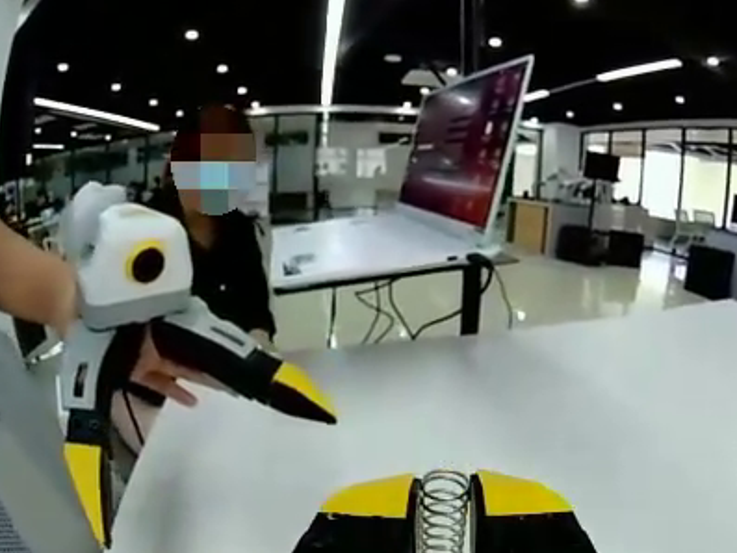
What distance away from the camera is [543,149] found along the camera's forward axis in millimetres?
5024

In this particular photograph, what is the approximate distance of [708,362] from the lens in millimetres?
421

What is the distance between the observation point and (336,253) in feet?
1.59

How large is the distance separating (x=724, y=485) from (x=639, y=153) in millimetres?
5914

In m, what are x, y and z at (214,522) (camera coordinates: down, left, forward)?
(0.182, 0.126, 0.242)

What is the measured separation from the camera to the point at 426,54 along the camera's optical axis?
4.18 metres

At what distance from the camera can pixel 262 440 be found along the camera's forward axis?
1.147 feet

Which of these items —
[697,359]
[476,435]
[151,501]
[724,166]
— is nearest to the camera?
[151,501]

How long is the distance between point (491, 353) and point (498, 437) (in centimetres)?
19.9

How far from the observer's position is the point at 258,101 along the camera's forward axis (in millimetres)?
5161

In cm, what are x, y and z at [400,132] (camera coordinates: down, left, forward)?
(-189.4, -36.8, 493.6)

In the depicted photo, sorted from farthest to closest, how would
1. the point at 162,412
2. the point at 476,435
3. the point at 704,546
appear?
the point at 162,412
the point at 476,435
the point at 704,546

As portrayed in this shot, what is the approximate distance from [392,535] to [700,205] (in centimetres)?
603.1

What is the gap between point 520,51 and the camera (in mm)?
3786

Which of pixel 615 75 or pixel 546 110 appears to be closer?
pixel 615 75

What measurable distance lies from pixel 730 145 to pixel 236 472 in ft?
20.34

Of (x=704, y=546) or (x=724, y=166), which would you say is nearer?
(x=704, y=546)

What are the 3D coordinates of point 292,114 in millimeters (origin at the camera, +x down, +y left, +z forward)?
(-2244, 1111, 5097)

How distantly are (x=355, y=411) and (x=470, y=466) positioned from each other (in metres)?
0.14

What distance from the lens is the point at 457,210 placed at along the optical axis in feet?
1.66

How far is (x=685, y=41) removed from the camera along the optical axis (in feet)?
7.96

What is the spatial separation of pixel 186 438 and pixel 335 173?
16.469 feet
